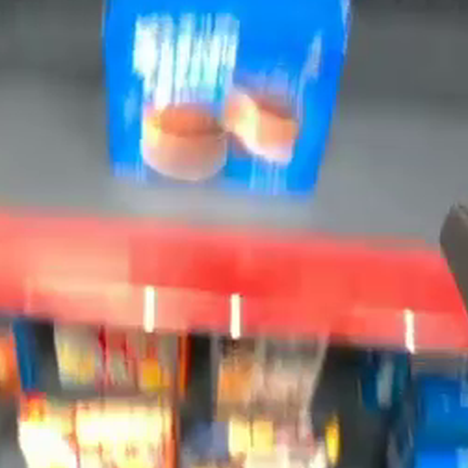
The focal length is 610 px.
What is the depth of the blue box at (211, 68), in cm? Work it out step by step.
Actual size ~ 10.7 cm
Edges: (106, 58), (339, 81)
Size in the image = sqrt((339 - 106)**2 + (81 - 58)**2) = 234 px
Depth = focal length * actual size / size in the image = 610 * 10.7 / 234 = 27.9 cm
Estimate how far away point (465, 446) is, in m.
0.512
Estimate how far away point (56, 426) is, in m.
0.568
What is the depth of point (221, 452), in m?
0.484
